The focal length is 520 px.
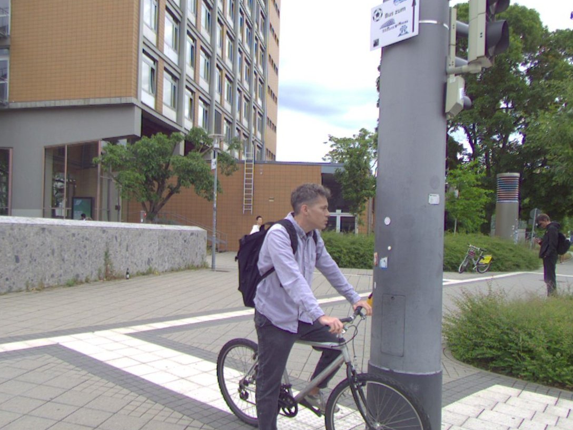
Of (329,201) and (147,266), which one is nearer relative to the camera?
(329,201)

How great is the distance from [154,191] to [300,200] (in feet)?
79.4

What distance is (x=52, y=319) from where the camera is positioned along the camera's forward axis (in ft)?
22.3

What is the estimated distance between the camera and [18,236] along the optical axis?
364 inches

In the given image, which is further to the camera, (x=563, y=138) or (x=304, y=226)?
(x=563, y=138)

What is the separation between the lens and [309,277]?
3400 millimetres

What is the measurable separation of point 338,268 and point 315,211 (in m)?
0.47

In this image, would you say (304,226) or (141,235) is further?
(141,235)

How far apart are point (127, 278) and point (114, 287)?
181 centimetres

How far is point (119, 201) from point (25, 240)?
66.9ft

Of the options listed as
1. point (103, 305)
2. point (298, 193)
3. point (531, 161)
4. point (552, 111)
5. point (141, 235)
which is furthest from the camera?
point (531, 161)

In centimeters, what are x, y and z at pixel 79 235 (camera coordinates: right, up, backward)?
(-453, -43, -1092)

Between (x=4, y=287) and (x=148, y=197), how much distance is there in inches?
656

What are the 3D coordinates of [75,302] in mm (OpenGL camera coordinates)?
(-3536, -1399, -8306)

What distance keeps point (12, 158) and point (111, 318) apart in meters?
24.6

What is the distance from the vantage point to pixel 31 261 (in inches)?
376

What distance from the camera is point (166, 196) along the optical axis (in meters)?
26.5

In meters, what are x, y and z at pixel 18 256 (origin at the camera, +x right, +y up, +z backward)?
(-5.02, -0.74, -9.22)

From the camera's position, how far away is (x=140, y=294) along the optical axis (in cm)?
969

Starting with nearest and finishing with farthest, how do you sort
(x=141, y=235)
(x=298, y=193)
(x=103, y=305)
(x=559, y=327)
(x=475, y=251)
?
(x=298, y=193)
(x=559, y=327)
(x=103, y=305)
(x=141, y=235)
(x=475, y=251)

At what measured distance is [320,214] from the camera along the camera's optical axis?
331 centimetres

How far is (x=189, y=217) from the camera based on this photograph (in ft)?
98.2

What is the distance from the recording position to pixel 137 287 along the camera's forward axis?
10.5 m
